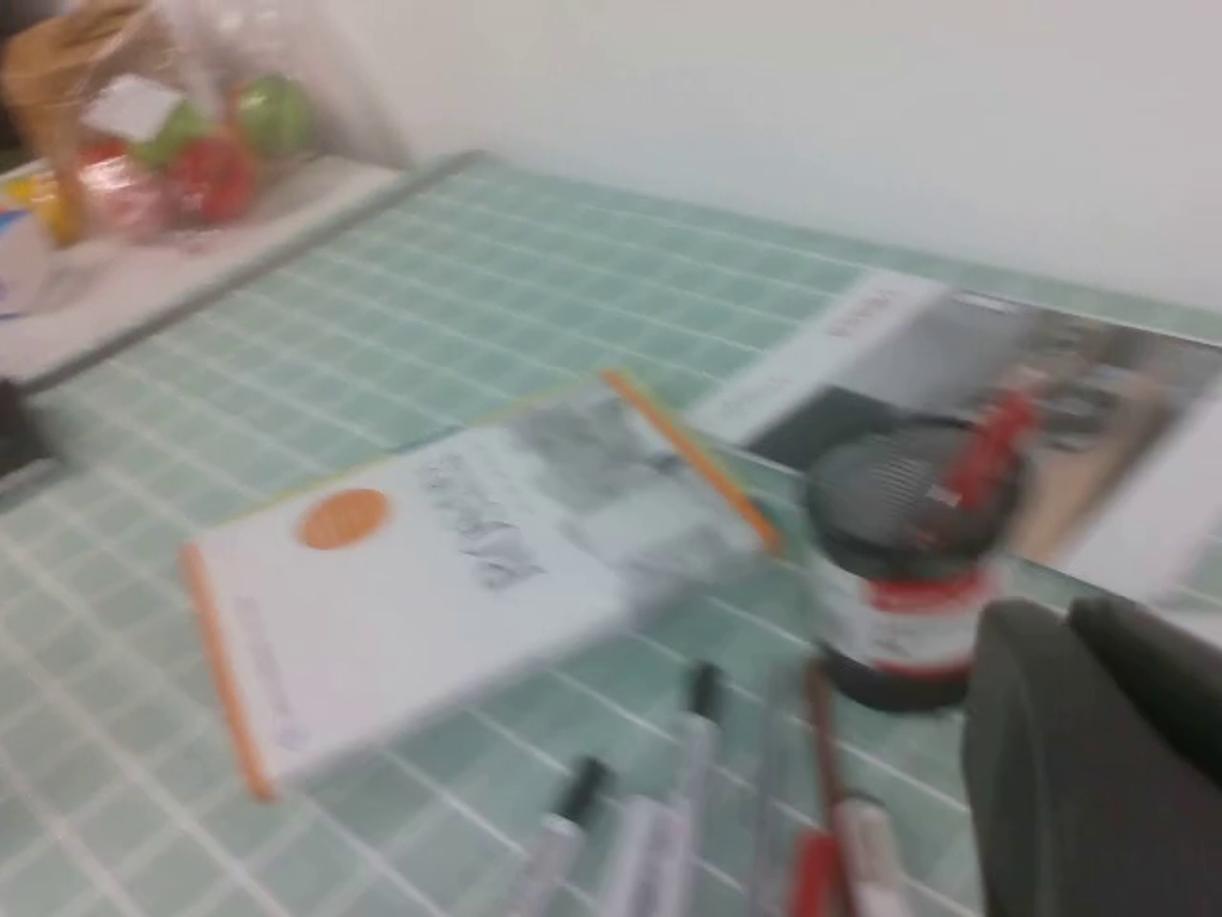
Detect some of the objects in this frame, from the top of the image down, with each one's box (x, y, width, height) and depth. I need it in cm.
green toy fruit: [231, 75, 82, 84], 118.3 cm
green toy fruit: [130, 99, 86, 71], 112.0 cm
red toy fruit: [168, 136, 88, 88], 112.2 cm
white book: [687, 271, 535, 331], 59.2 cm
white book: [183, 373, 596, 426], 55.8 cm
black plastic object: [804, 416, 219, 297], 47.8 cm
black cylindrical container: [804, 418, 219, 295], 45.9 cm
white marker: [653, 663, 69, 254], 47.2 cm
gray pen: [747, 667, 40, 250], 44.6 cm
white marker: [504, 758, 107, 159], 47.3 cm
white marker: [832, 795, 81, 122], 44.0 cm
white marker: [596, 797, 70, 120], 44.9 cm
red plastic object: [789, 831, 49, 86], 45.0 cm

